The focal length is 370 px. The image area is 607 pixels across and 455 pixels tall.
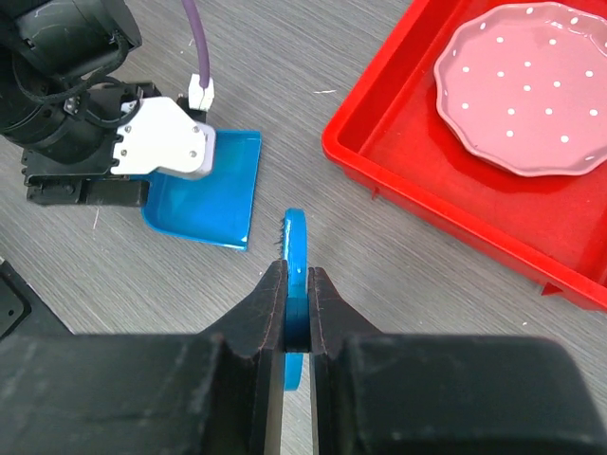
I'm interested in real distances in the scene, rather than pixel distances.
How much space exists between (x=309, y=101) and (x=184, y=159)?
19.5 cm

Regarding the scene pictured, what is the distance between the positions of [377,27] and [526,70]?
170 mm

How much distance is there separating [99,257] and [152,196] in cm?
8.8

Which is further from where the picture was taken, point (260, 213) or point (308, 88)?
point (308, 88)

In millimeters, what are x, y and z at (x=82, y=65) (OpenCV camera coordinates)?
(-130, -94, 215)

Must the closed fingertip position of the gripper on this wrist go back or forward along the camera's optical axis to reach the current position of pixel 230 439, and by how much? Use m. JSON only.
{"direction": "back", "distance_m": 0.096}

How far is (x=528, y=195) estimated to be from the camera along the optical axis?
35.6 centimetres

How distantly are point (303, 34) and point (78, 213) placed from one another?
0.33m

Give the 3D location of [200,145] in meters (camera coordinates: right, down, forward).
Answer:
(-0.077, -0.060, 0.272)

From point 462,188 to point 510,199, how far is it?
0.151 feet

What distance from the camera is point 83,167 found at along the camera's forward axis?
10.85 inches

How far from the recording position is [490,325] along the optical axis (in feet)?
1.09

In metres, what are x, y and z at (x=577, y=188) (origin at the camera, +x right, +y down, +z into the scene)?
(0.261, -0.037, 0.352)

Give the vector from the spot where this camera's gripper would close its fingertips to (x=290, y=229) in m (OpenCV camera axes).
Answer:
(-0.002, -0.017, -0.015)

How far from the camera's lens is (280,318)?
92 millimetres

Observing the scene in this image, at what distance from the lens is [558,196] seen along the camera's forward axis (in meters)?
0.35

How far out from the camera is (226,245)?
0.38m

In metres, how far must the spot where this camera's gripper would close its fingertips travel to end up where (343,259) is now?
0.22

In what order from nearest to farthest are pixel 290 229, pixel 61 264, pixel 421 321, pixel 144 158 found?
1. pixel 290 229
2. pixel 144 158
3. pixel 421 321
4. pixel 61 264

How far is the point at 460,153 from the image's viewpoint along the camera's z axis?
37.6 centimetres

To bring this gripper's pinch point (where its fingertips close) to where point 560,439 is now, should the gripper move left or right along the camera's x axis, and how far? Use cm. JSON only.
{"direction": "right", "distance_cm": 2.3}

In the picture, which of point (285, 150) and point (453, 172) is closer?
point (453, 172)

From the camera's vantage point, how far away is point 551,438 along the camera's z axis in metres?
0.03

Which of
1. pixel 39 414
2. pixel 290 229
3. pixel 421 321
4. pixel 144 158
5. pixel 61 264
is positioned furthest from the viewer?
pixel 61 264

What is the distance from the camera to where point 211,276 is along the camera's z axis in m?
0.38

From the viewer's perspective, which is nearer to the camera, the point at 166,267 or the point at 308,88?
the point at 166,267

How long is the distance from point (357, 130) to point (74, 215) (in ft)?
1.07
